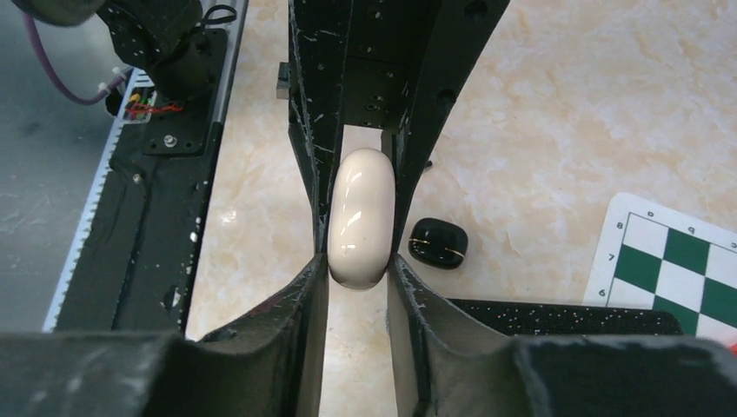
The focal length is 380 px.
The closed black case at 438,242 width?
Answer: Looks like 52 mm.
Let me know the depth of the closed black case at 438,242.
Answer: Close to 345 mm.
